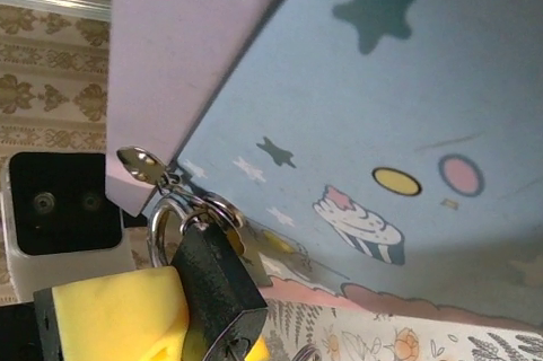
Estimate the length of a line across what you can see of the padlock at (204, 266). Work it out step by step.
Physical span ≈ 3.8 cm
Edge pixels: (187, 207), (231, 358)
Span in the image = √((231 - 187)² + (358 - 207)²) = 157 px
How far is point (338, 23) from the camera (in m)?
0.041
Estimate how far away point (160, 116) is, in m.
0.078
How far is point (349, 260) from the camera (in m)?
0.085
